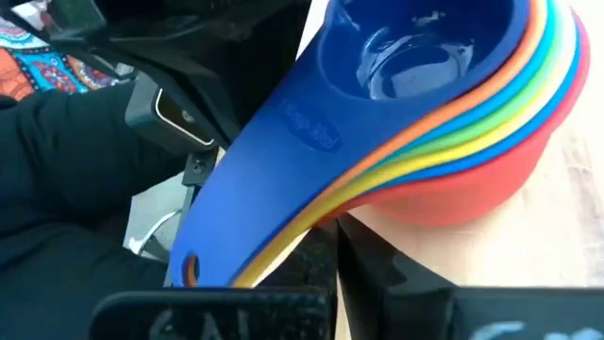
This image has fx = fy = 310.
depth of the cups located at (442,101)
7.6 centimeters
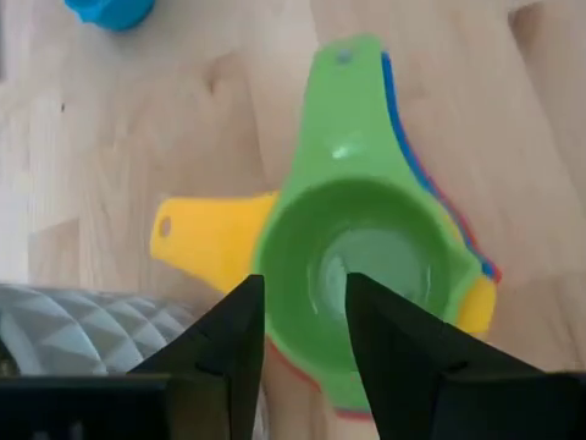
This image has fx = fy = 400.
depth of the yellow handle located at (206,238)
16.3 centimeters
